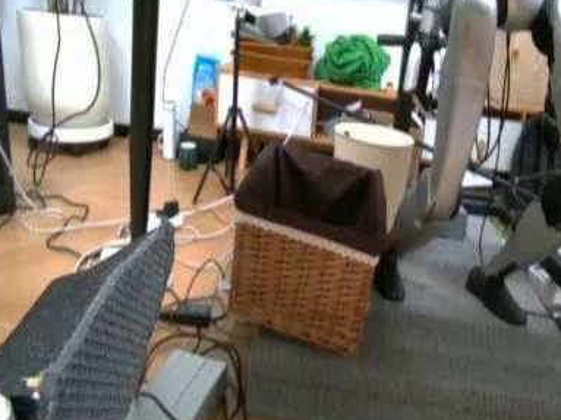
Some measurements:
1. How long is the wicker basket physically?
29.1 cm.
